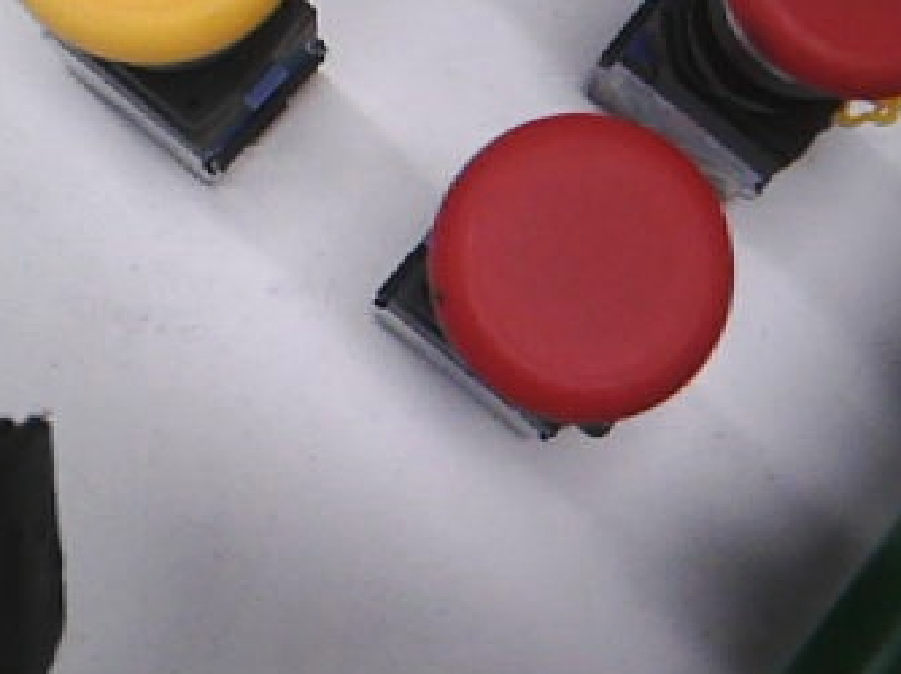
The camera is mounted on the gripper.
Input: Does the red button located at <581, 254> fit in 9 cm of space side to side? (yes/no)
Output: yes
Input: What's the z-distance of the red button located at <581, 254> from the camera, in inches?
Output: The depth is 6.3 in.
